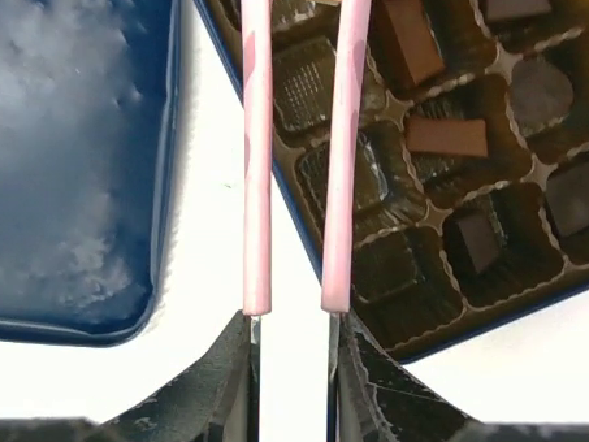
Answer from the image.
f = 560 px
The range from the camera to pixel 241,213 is 26.1 cm.
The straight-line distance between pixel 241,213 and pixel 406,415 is 19.1 cm.
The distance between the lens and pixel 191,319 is 26.9 cm.
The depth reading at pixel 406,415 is 7.6 cm.
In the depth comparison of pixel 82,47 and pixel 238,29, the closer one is pixel 238,29.
